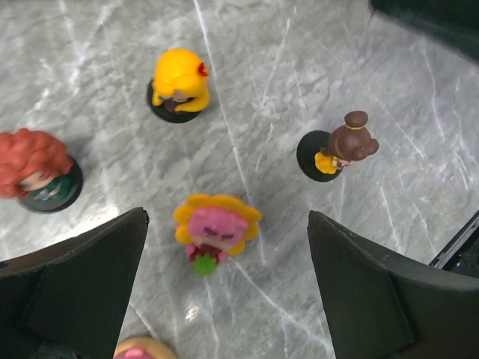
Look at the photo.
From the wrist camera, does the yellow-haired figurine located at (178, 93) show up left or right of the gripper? left
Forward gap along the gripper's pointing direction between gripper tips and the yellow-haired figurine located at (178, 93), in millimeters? 84 millimeters
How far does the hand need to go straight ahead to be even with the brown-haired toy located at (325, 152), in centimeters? 8.9 centimeters
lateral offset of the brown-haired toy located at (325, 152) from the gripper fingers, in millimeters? right: 75 millimeters
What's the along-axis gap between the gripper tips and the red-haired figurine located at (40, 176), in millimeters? 29 millimeters
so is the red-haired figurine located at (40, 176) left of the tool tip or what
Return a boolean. true
